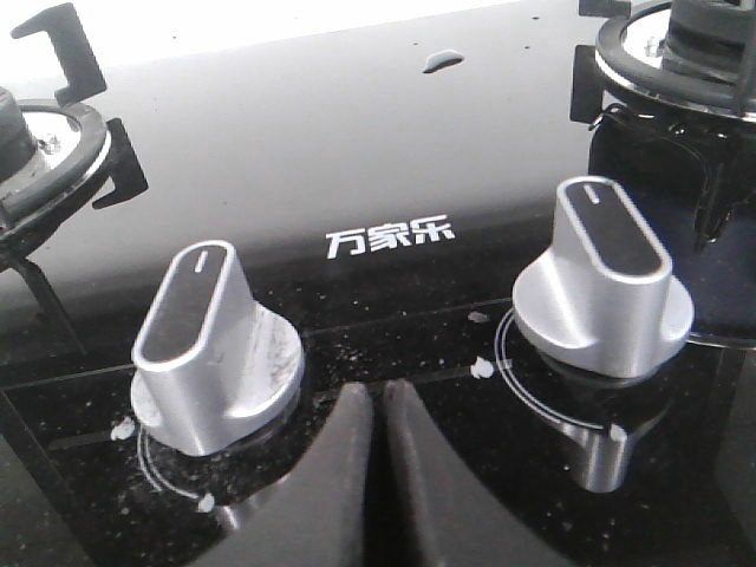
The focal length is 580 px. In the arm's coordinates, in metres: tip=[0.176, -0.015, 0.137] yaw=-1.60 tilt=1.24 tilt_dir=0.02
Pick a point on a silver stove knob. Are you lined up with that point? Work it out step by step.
Silver stove knob: pixel (219, 360)
Going straight down, the gripper lands at: (391, 499)
Gap right in the picture ≈ -0.035 m
Gap up in the picture ≈ 0.018 m
Picture right, in the arm's axes = (cos(yaw), sin(yaw)) = (cos(-1.60), sin(-1.60)) = (-0.029, -1.000)
Picture up, in the arm's axes = (-sin(yaw), cos(yaw)) = (1.000, -0.029)
Move = gap right · picture right + gap up · picture up = -0.035 · (-0.029, -1.000) + 0.018 · (1.000, -0.029) = (0.019, 0.034) m
New position = tip + move = (0.176, -0.015) + (0.019, 0.034) = (0.195, 0.019) m
Distance to move = √(0.019² + 0.034²) = 0.039 m
Lined up (within 0.02 m)? 0.039 ≥ 0.02, so no
